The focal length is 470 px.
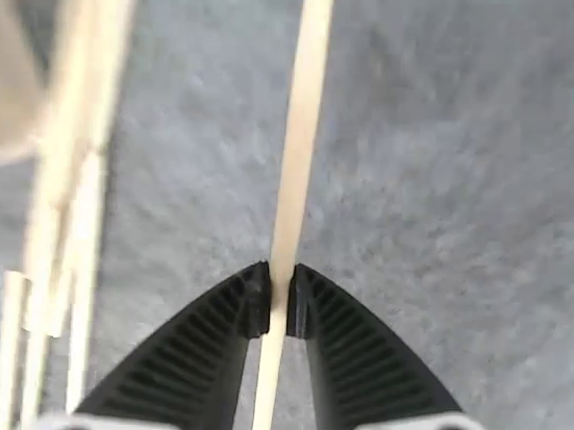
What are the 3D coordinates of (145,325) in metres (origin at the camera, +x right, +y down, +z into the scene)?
(-0.063, 0.049, 0.215)

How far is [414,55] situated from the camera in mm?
160

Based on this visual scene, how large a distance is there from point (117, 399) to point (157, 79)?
0.399 feet

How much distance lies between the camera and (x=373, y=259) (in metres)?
0.192

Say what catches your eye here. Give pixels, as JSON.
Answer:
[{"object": "held chopstick", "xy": [303, 141]}]

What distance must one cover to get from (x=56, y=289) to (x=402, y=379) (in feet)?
0.557

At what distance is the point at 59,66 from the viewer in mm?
171

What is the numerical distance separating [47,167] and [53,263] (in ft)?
0.138

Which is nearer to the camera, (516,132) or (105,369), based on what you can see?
(516,132)

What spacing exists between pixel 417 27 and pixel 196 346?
0.124 meters

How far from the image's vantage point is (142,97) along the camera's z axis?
0.176 m

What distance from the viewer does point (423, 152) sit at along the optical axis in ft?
0.567

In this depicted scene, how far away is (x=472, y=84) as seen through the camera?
0.161 metres

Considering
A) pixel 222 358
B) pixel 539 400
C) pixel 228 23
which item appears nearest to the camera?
pixel 222 358

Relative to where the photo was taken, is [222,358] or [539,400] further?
[539,400]

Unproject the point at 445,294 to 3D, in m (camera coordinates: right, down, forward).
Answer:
(0.066, 0.033, 0.194)

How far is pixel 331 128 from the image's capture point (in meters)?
0.173

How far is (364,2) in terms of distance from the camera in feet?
0.507
